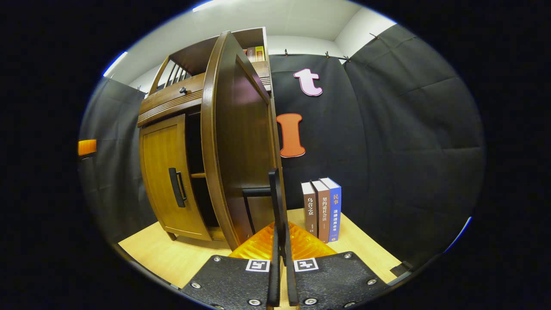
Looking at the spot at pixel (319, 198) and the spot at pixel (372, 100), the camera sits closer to the spot at pixel (319, 198).
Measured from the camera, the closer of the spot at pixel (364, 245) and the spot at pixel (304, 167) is the spot at pixel (364, 245).
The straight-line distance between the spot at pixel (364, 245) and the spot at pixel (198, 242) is seventy-four centimetres.
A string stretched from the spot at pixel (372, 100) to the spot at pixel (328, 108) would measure thirty-five centimetres.
